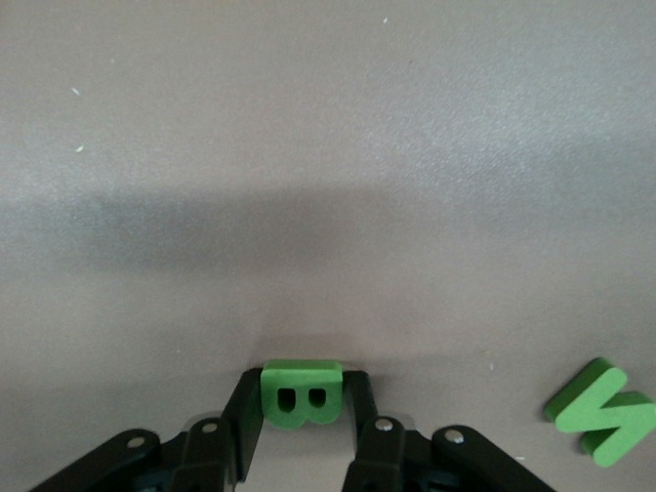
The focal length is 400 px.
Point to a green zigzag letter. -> <603, 413>
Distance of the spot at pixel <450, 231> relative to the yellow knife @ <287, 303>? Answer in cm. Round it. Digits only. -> Can't see any yellow knife.
